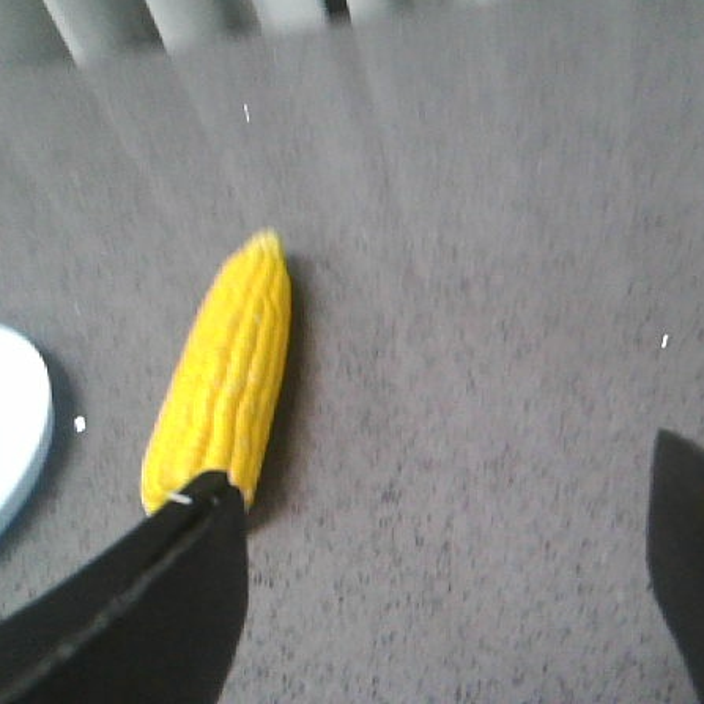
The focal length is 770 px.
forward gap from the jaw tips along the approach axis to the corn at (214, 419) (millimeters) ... 192
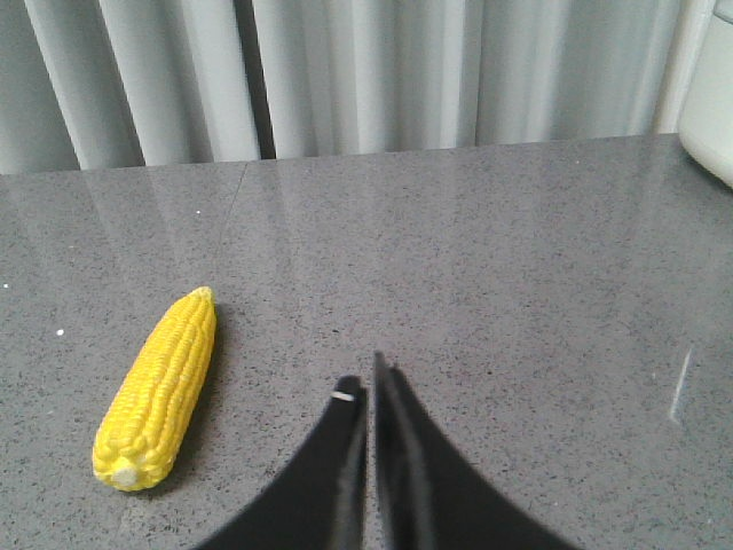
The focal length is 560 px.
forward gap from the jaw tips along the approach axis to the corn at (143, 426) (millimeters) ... 175
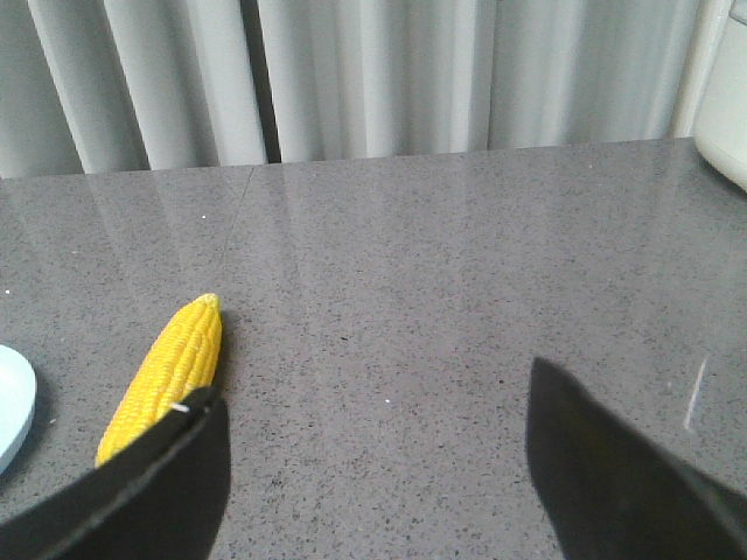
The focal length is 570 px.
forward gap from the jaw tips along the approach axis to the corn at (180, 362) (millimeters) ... 234
